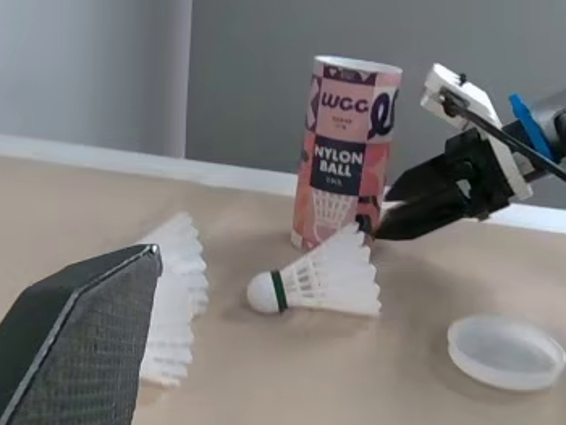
For this photo, is point (527, 317) or point (471, 265) closer to the camera? Answer: point (527, 317)
Checking: how far is point (243, 333) from my camera right now in mm? Answer: 388 mm
Depth to point (437, 254), please. (in mm) Answer: 523 mm
What's the camera's distance to point (104, 353) in mm? Answer: 82 mm
Which is at a greater distance from the camera, point (70, 283) or point (419, 351)? Answer: point (419, 351)
If you stretched a string from point (527, 317) straight to point (70, 283), how long would it be in mm? Answer: 388 mm
